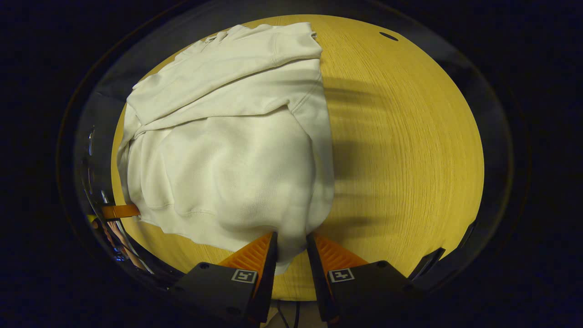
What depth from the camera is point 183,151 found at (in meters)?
0.127

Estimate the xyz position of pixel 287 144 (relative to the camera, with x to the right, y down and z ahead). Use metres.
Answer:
(-0.004, -0.023, 0.127)

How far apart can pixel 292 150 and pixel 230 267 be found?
0.116 metres

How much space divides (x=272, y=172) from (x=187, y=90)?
0.614 feet

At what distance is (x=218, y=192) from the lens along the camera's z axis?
12.8 cm

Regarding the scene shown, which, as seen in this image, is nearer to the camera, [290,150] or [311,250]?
[311,250]

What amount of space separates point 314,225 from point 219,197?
0.314 feet

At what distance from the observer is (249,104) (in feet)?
0.436

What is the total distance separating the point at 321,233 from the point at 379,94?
7.55 inches

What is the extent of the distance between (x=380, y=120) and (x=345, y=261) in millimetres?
154

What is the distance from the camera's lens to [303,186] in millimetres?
122

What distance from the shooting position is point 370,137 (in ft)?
0.433

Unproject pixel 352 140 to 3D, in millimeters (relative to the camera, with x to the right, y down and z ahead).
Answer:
(60, -30, 134)

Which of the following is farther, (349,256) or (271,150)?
(271,150)

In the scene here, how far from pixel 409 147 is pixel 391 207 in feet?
0.258

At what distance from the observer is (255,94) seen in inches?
5.30

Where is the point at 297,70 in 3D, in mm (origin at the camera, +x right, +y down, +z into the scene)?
(5, -127, 134)

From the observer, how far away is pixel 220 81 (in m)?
0.141

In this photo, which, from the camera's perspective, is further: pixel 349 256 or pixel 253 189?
pixel 253 189

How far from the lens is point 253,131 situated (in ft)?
0.437

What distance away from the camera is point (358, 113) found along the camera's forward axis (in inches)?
5.31
